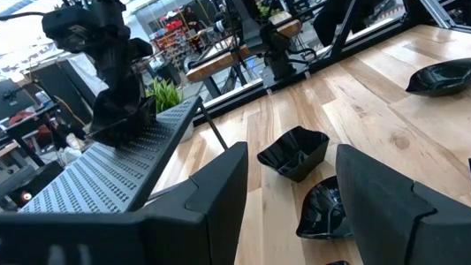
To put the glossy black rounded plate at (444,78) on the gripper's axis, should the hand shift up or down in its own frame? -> Down.
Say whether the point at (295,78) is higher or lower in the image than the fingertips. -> Higher.
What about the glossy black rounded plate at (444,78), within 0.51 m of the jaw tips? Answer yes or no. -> Yes.
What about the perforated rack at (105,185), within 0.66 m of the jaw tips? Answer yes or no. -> Yes.
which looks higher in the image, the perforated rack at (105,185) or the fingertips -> The fingertips.
